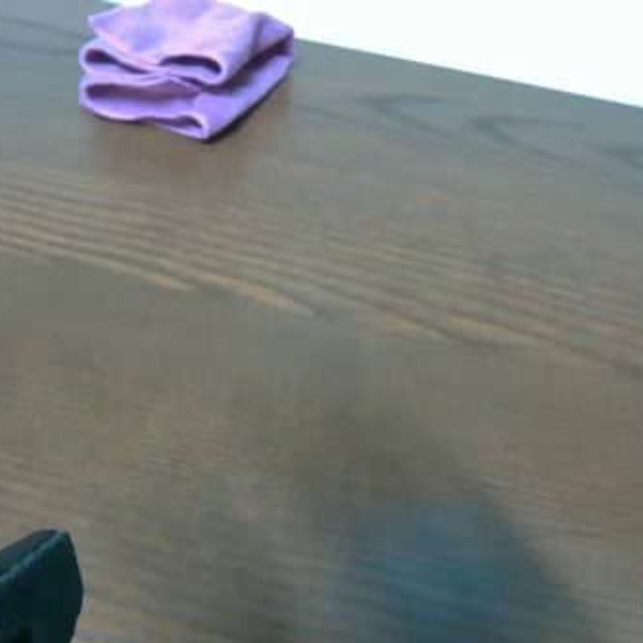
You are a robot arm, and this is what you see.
Q1. To point the jaws dead-on at the purple cloth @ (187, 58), how much should they move horizontally and vertically in the gripper's frame (centimeters)? Answer in a sentence.
A1. The in-plane displacement between the gripper axis and the purple cloth amounts to 11.3 cm to the left and 6.3 cm up.

Q2. How far away from the viewer does the purple cloth sit (centimeters)? Answer in a sentence.
A2. The image puts the purple cloth at a depth of 40.4 cm.

